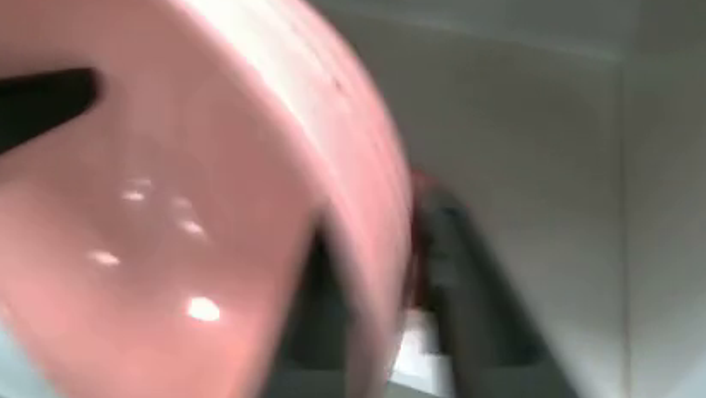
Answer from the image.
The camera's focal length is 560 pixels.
* **camera depth of point (552, 268):** 446 mm.
* **point (17, 60) z distance from camera:** 150 mm.
* **point (626, 331) vs point (242, 160) closest:** Point (242, 160).
* **point (132, 285)/point (612, 385) closer to camera:** Point (132, 285).
* **point (612, 385) ↔ point (132, 285) distance:** 339 mm.
* **point (213, 383) depth from viewpoint:** 161 mm.
